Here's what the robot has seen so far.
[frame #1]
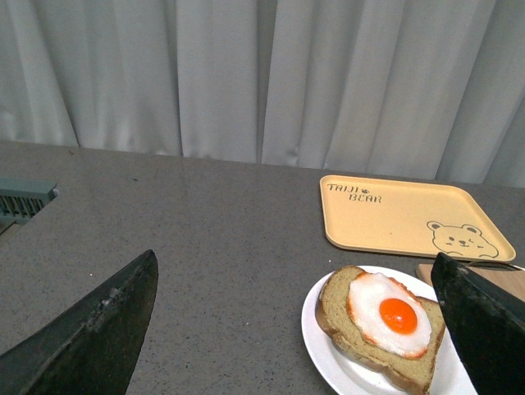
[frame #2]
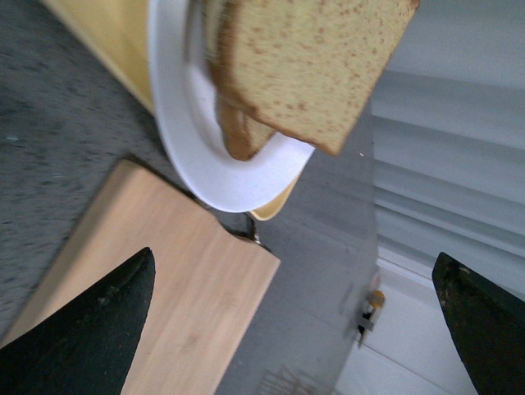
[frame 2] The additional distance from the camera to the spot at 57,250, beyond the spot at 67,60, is 2.4 cm.
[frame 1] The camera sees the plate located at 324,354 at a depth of 34.7 cm.
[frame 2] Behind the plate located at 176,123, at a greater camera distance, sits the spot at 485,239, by 67.1 cm.
